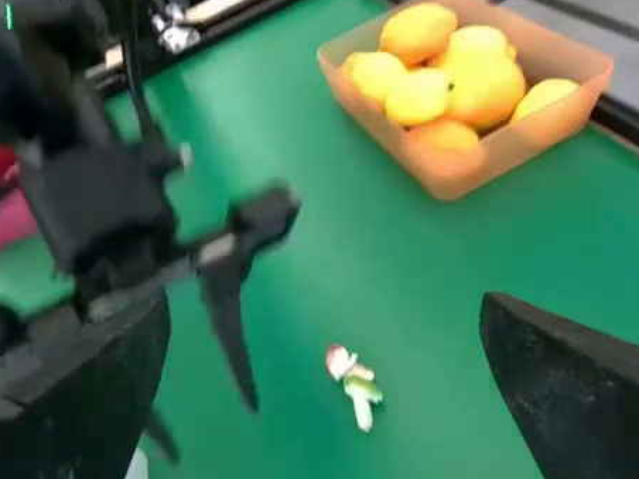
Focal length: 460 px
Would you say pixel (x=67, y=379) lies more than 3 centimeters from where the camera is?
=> yes
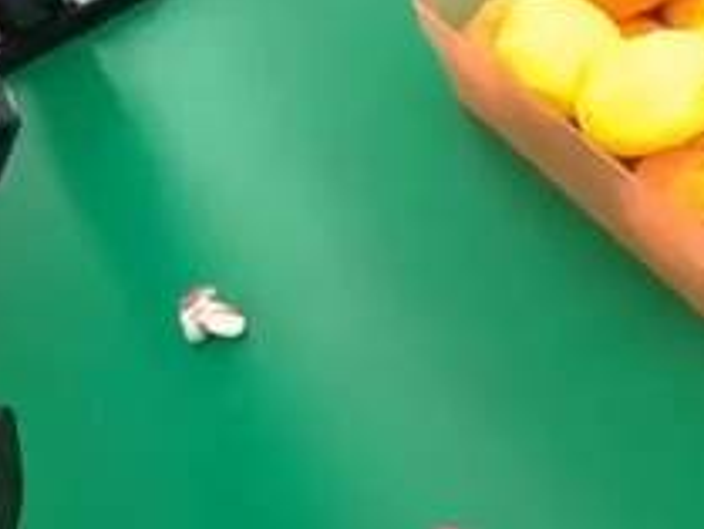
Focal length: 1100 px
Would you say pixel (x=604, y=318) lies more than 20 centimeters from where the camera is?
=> yes
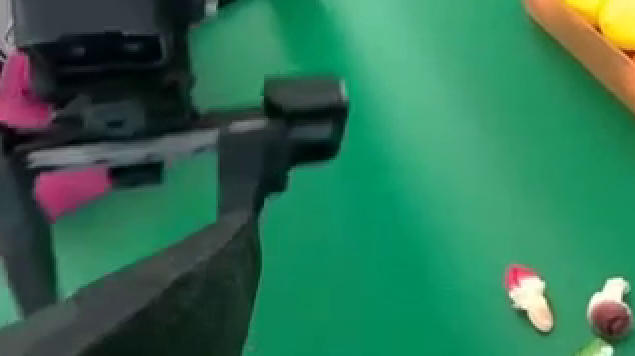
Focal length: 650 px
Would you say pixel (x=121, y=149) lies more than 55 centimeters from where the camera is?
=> no
